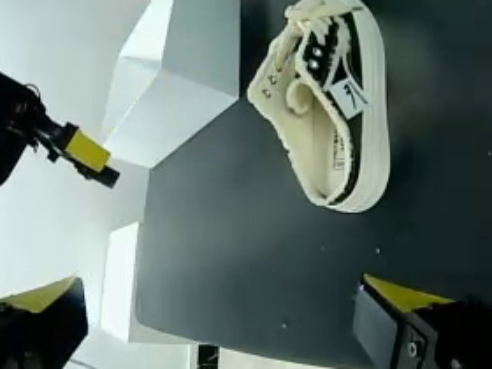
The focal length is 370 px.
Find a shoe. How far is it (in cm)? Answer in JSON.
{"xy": [327, 97], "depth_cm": 30.1}
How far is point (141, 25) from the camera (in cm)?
82.1
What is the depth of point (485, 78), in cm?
24.3
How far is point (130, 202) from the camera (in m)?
1.711
